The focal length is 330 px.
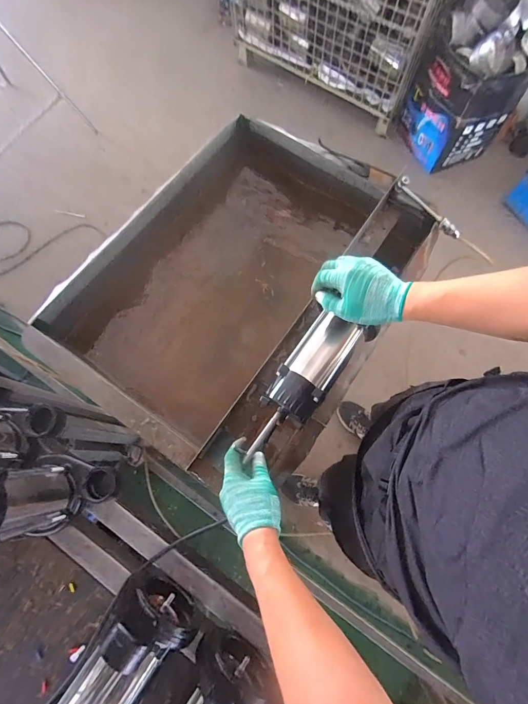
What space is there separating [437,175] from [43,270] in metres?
1.926

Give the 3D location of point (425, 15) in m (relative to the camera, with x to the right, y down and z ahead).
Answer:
(0.611, -1.258, 1.282)

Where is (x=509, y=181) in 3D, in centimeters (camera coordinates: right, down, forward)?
(122.6, -84.1, 164.2)

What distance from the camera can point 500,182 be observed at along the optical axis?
164.2cm

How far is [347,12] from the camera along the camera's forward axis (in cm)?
139.2

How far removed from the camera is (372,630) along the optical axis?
963mm

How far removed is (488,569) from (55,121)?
257.2cm

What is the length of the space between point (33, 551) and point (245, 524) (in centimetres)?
36.3

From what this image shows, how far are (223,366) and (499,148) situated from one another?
1923 millimetres

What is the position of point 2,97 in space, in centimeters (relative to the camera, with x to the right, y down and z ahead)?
(-130.7, -126.7, 177.8)

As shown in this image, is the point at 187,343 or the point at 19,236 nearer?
the point at 187,343

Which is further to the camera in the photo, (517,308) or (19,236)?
(19,236)

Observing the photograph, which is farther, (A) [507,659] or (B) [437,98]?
(B) [437,98]

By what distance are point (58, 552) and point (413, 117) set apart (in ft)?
6.768

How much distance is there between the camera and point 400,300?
44.8 centimetres

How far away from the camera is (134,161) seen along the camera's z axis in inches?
66.79

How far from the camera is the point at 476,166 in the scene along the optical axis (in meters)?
1.685

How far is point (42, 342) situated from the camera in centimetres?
64.2

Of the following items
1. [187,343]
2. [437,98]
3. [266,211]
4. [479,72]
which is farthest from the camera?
[437,98]

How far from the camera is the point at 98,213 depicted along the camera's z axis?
163.5 centimetres

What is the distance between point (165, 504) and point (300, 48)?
83.06 inches

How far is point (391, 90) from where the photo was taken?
154.1 centimetres

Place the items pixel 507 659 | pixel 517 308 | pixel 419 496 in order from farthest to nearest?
pixel 517 308, pixel 419 496, pixel 507 659
